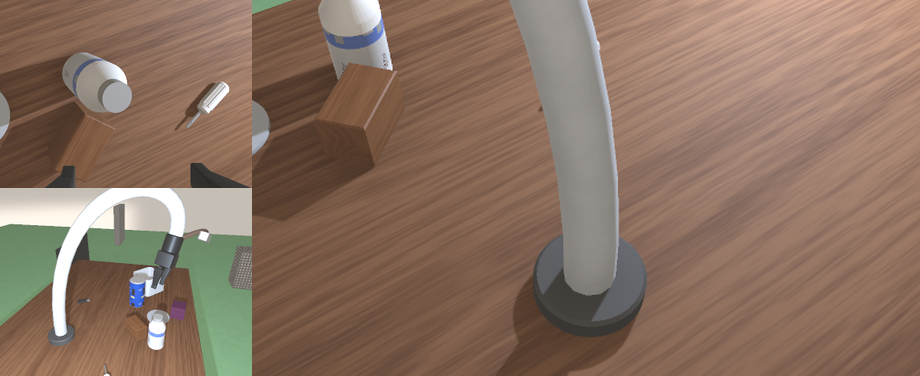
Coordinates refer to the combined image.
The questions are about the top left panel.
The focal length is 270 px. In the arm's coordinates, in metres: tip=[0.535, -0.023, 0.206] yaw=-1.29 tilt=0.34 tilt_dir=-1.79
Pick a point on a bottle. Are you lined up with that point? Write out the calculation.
Bottle: pixel (97, 83)
Spot straight below the gripper: (61, 89)
Error right in the image ≈ 0.016 m
Error up in the image ≈ 0.030 m
Image right, in the arm's axes = (cos(yaw), sin(yaw)) = (cos(-1.29), sin(-1.29)) = (0.277, -0.961)
Image up, in the arm's axes = (-sin(yaw), cos(yaw)) = (0.961, 0.277)
Move = error right · image right + error up · image up = 0.016 · (0.277, -0.961) + 0.030 · (0.961, 0.277) = (0.033, -0.007) m
Goal = tip + move = (0.535, -0.023) + (0.033, -0.007) = (0.568, -0.030) m
Distance to move = √(0.033² + (-0.007)²) = 0.034 m
Lined up (within 0.02 m)? 0.034 ≥ 0.02, so no
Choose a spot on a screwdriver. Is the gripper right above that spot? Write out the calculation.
Screwdriver: pixel (210, 100)
Spot straight below the gripper: (61, 89)
Error right in the image ≈ 0.227 m
Error up in the image ≈ -0.036 m
Image right, in the arm's axes = (cos(yaw), sin(yaw)) = (cos(-1.29), sin(-1.29)) = (0.277, -0.961)
Image up, in the arm's axes = (-sin(yaw), cos(yaw)) = (0.961, 0.277)
Move = error right · image right + error up · image up = 0.227 · (0.277, -0.961) + (-0.036) · (0.961, 0.277) = (0.028, -0.228) m
Goal = tip + move = (0.535, -0.023) + (0.028, -0.228) = (0.563, -0.251) m
Distance to move = √(0.028² + (-0.228)²) = 0.230 m
Lined up (within 0.02 m)? 0.230 ≥ 0.02, so no
